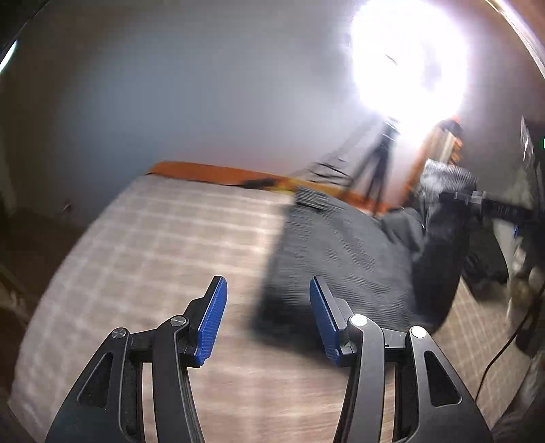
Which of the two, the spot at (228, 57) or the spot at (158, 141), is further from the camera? spot at (158, 141)
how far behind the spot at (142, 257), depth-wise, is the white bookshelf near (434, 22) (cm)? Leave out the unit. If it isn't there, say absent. absent
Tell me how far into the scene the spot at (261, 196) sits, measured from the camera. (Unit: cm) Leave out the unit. 36.8
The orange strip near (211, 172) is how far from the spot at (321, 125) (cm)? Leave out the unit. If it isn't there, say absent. 23.8
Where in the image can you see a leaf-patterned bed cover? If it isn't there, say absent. absent
